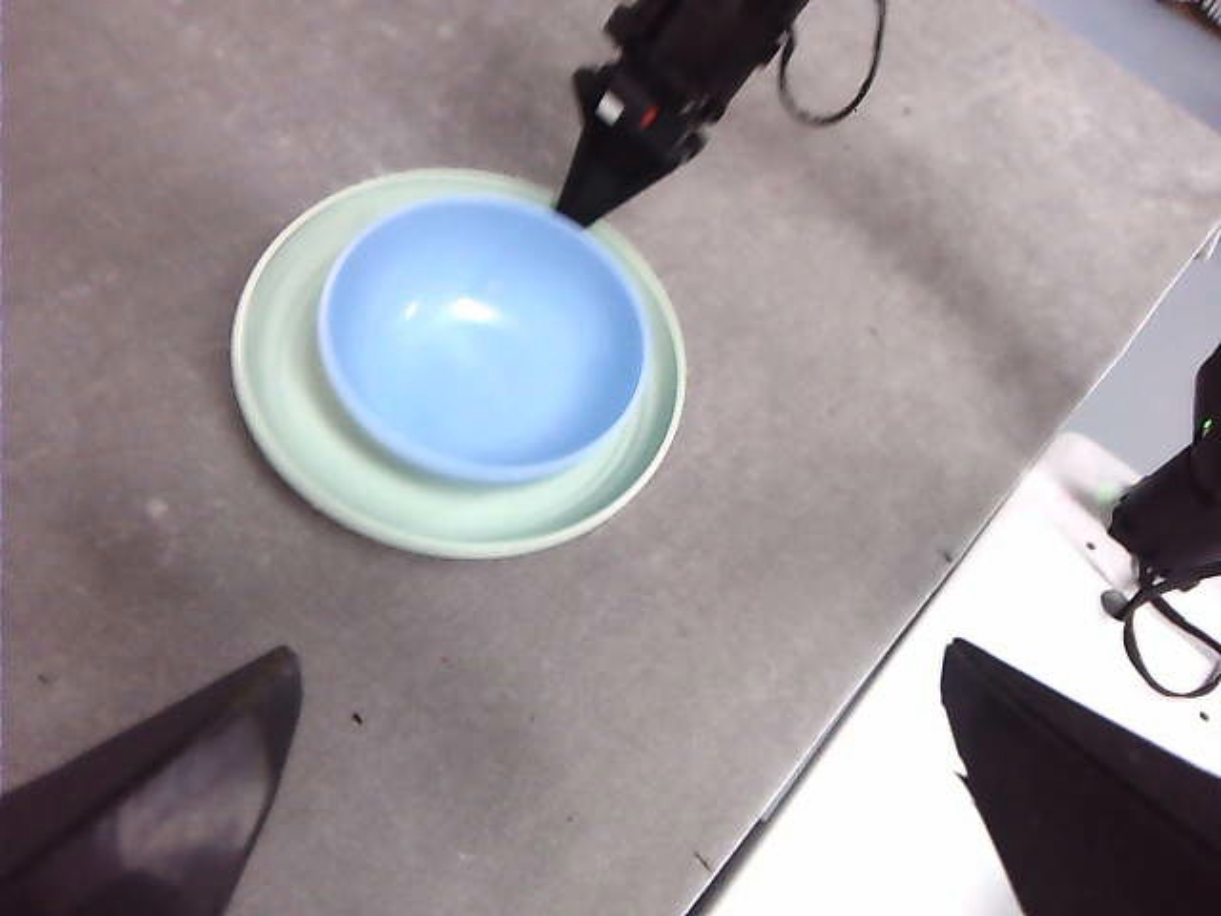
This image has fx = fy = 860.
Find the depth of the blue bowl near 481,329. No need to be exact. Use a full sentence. The range from the camera to the blue bowl near 481,329 is 46 centimetres.
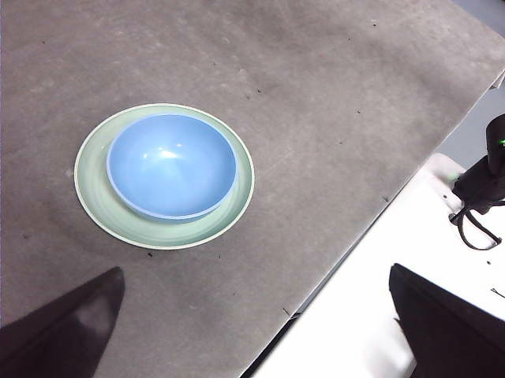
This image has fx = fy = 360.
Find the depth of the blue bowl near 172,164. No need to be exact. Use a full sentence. The range from the camera to the blue bowl near 172,164 is 44 centimetres.
